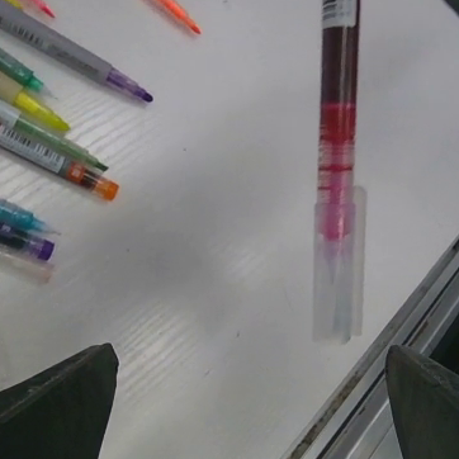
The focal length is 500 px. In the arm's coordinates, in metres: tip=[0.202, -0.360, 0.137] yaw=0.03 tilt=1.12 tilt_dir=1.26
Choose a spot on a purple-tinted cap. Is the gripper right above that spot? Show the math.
Purple-tinted cap: pixel (118, 80)
Spot straight below the gripper: (121, 358)
Offset right in the image ≈ -0.011 m
Offset up in the image ≈ 0.140 m
Image right, in the arm's axes = (cos(yaw), sin(yaw)) = (cos(0.03), sin(0.03)) = (1.000, 0.030)
Image up, in the arm's axes = (-sin(yaw), cos(yaw)) = (-0.030, 1.000)
Move = offset right * image right + offset up * image up = -0.011 * (1.000, 0.030) + 0.140 * (-0.030, 1.000) = (-0.015, 0.140) m
Target = tip + move = (0.202, -0.360) + (-0.015, 0.140) = (0.187, -0.220) m
Length of the move = sqrt((-0.015)^2 + 0.140^2) = 0.141 m
Lined up (within 0.02 m)? 0.141 >= 0.02, so no
